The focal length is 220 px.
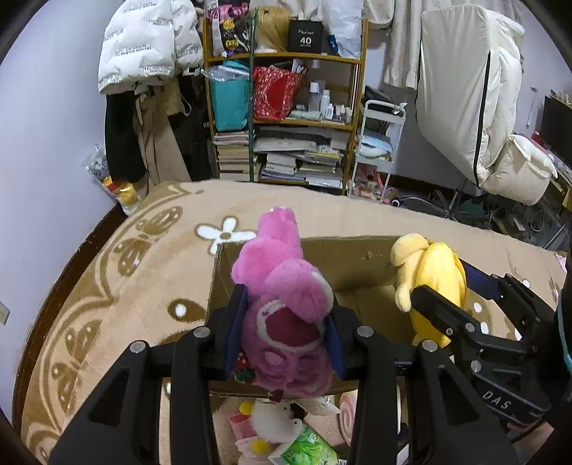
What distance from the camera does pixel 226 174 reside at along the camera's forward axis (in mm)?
1090

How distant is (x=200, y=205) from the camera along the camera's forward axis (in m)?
0.45

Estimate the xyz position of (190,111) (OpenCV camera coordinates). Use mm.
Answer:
(-471, -621, 924)

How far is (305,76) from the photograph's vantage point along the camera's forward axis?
872mm

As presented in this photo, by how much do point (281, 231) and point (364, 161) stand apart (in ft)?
3.19

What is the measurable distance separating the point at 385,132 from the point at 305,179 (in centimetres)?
54.6

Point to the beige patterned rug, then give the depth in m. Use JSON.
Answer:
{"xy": [143, 272], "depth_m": 0.298}

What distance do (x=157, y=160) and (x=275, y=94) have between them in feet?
2.12

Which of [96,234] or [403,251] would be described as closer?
[403,251]

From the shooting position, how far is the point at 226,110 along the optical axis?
33.04 inches

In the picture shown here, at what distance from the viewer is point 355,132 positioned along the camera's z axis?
2.952 ft

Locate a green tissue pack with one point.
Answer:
(307, 451)

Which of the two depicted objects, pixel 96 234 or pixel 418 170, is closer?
pixel 96 234

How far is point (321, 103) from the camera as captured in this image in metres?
0.91

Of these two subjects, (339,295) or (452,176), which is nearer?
(339,295)

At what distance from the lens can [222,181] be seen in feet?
1.71

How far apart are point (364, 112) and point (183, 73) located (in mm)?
787

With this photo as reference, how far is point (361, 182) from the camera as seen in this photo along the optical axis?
1.16m

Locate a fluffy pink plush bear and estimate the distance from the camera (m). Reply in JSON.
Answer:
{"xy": [286, 304], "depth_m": 0.089}

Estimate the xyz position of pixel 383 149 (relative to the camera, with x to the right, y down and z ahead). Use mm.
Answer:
(475, -399, 918)

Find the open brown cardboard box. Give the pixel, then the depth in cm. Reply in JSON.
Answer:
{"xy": [361, 265], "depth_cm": 25.9}
